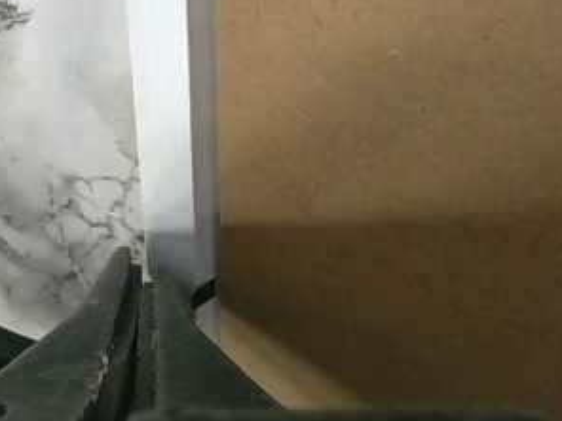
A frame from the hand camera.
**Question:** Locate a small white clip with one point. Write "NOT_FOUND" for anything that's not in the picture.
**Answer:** NOT_FOUND

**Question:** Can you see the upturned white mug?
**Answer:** no

